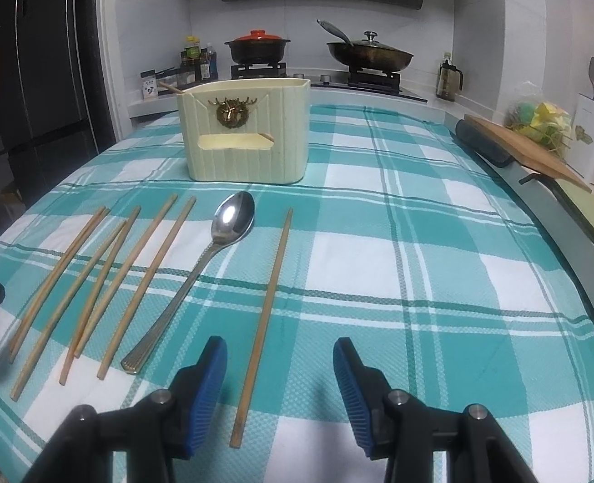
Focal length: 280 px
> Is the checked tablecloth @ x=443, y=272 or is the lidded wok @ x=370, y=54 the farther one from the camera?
lidded wok
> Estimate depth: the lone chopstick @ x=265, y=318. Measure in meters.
0.188
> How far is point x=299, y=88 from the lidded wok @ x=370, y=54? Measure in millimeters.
707
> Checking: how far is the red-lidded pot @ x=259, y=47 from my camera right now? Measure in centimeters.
83.6
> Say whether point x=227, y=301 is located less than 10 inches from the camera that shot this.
yes
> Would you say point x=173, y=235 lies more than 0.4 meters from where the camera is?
no
